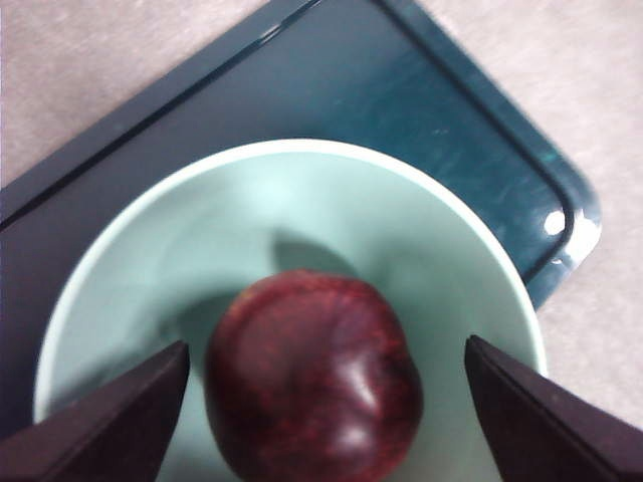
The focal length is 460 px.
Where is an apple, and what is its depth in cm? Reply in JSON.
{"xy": [313, 389], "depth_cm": 10.2}
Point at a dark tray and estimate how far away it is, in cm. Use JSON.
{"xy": [363, 72], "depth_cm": 19.3}
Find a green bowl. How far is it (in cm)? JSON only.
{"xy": [259, 210], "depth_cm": 14.4}
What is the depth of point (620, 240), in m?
0.200
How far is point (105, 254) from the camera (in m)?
0.110
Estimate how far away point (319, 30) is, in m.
0.194
